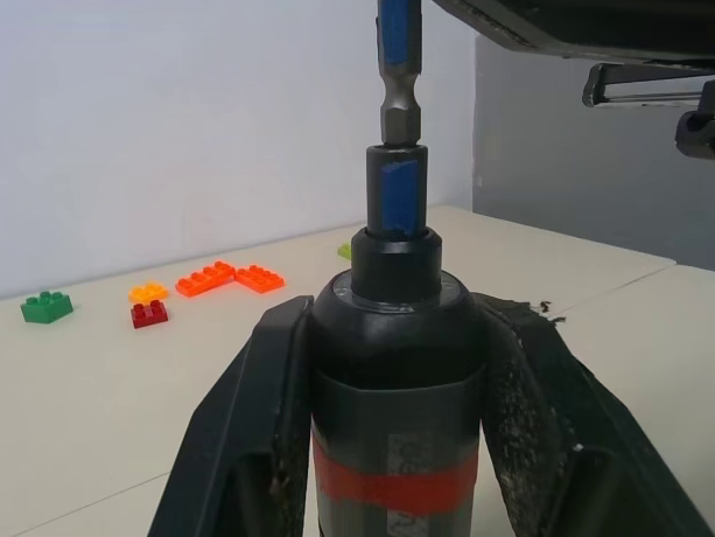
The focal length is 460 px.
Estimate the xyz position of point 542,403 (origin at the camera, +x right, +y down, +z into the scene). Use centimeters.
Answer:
(2.6, 1.9, 6.4)

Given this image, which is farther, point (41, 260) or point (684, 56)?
point (41, 260)

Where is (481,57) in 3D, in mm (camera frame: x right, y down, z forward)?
(215, -367, 798)

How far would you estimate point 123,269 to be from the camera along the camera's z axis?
0.601 m

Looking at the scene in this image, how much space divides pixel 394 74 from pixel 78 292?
586 millimetres

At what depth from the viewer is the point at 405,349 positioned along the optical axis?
75 millimetres

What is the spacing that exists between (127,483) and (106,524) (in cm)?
2.7

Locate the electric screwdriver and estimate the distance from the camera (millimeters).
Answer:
[393,337], 76 millimeters

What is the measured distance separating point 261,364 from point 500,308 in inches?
1.73

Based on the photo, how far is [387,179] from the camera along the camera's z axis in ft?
0.252

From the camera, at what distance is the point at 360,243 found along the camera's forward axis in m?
0.081

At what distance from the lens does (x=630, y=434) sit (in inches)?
2.49

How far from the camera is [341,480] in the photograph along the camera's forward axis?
86 millimetres

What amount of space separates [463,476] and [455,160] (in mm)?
810

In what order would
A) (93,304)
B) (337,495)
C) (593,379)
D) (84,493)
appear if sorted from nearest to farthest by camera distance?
(593,379) < (337,495) < (84,493) < (93,304)

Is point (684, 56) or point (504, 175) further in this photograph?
point (504, 175)

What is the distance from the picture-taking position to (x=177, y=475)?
6.0 cm

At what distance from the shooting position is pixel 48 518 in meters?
0.235
